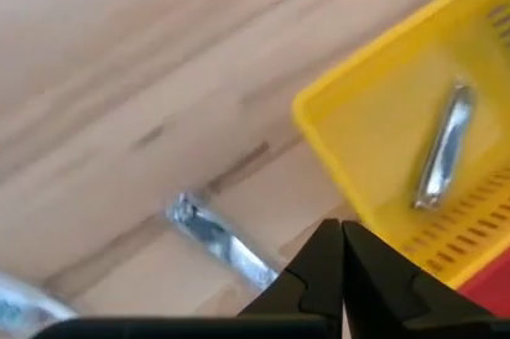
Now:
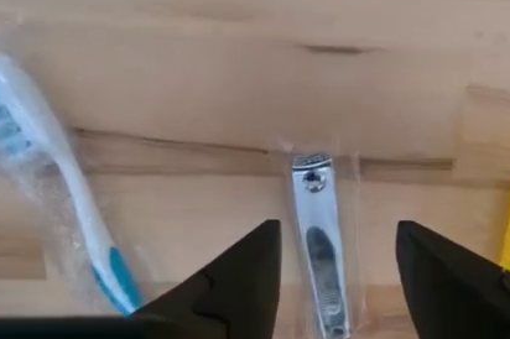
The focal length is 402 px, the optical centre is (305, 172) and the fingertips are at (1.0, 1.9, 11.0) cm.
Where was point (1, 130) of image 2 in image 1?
out of view
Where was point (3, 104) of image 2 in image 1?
out of view
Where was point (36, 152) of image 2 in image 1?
[27, 311]
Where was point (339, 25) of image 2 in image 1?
[143, 121]
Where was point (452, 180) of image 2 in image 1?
[273, 154]
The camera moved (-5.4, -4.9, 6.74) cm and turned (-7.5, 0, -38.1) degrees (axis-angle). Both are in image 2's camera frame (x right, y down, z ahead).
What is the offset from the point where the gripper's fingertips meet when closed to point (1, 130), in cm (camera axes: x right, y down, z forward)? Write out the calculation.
Match in image 1: out of view, so can't triangulate
Depth: about 12.4 cm
Right of the camera = (x - centre x) * depth / focal length = (1 - 305) * 12.4 / 402 = -9.4 cm
Down from the camera = (y - centre y) * depth / focal length = (130 - 172) * 12.4 / 402 = -1.3 cm
From the fingertips = (right, down, depth) - fingertips = (-9.4, -1.3, 12.4) - (1.0, 1.9, 11.0) = (-10.4, -3.2, 1.4) cm
Between the fingers? no
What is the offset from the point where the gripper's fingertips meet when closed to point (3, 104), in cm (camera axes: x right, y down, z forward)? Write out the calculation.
Match in image 1: out of view, so can't triangulate
Depth: about 12.2 cm
Right of the camera = (x - centre x) * depth / focal length = (3 - 305) * 12.2 / 402 = -9.2 cm
Down from the camera = (y - centre y) * depth / focal length = (104 - 172) * 12.2 / 402 = -2.1 cm
From the fingertips = (right, down, depth) - fingertips = (-9.2, -2.1, 12.2) - (1.0, 1.9, 11.0) = (-10.2, -4.0, 1.2) cm
Between the fingers? no
